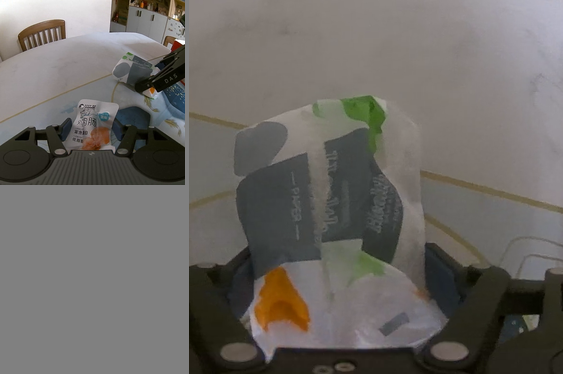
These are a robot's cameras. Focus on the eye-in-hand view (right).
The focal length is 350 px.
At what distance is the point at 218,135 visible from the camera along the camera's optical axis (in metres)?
0.194

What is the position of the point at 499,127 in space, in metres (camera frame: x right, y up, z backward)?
(0.077, 0.036, -0.209)

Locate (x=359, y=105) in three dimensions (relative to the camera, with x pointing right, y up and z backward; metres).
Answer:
(-0.006, 0.031, -0.131)

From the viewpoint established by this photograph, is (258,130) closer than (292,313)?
No

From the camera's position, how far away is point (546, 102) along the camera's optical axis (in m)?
0.222

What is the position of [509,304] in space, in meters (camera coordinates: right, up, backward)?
(0.036, -0.032, -0.087)

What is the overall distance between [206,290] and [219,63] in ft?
0.642

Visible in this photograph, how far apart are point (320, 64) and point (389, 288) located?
166mm

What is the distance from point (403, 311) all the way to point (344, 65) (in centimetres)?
16.9

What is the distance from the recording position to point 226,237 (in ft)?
0.547

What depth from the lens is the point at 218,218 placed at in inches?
6.74

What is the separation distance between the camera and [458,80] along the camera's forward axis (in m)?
0.225

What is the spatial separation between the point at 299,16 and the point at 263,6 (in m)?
0.038

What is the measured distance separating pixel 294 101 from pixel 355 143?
104mm

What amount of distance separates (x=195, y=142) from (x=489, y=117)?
181 millimetres

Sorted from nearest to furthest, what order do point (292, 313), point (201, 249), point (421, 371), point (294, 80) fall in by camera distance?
point (421, 371)
point (292, 313)
point (201, 249)
point (294, 80)

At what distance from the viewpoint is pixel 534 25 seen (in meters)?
0.264

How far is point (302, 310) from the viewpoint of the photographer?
0.107m

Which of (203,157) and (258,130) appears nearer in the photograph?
(258,130)

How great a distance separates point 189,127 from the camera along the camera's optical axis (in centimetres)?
19.6

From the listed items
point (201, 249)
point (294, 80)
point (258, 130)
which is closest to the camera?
point (258, 130)

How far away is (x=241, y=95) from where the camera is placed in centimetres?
20.9

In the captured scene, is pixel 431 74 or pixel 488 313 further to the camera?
pixel 431 74
